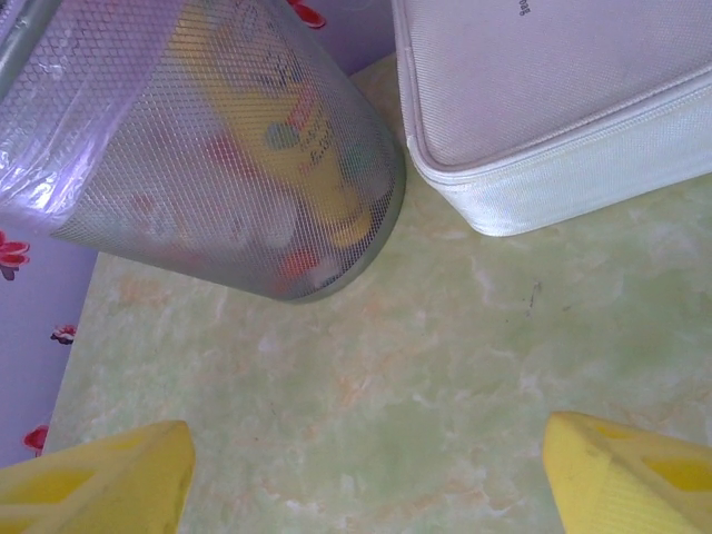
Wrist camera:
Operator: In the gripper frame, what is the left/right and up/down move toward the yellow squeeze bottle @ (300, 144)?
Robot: 0.039 metres left and 0.028 metres up
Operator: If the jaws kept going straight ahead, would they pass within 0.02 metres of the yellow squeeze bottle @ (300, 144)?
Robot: nope
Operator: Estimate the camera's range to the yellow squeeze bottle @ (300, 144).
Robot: 0.278 metres
